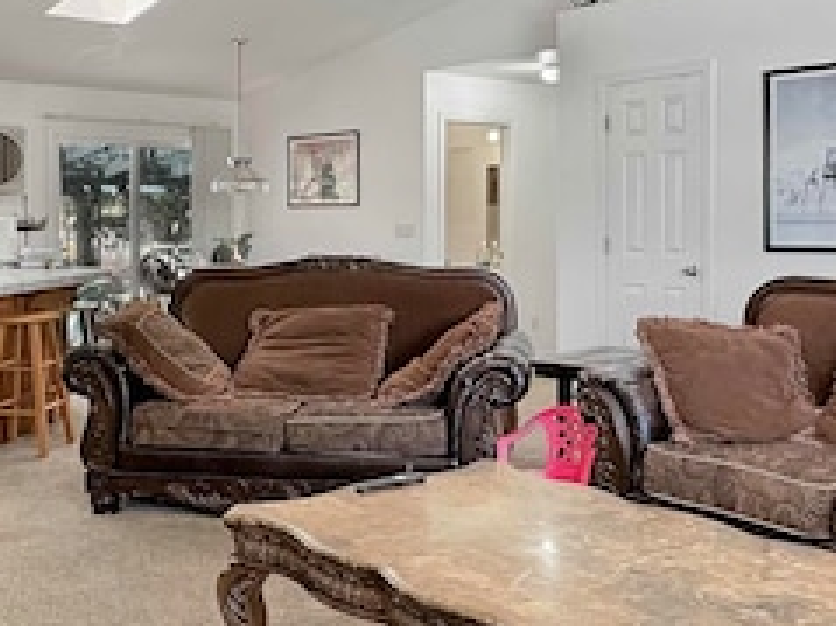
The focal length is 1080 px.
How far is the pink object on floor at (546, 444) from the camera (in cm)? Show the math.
Edge pixels: (496, 444), (597, 444)
Physical span ≈ 35.4 cm
Span in the image = 597 - 496 = 101 px
Distance = focal length × physical span / span in the image = 1080 × 35.4 / 101 = 378.5 cm
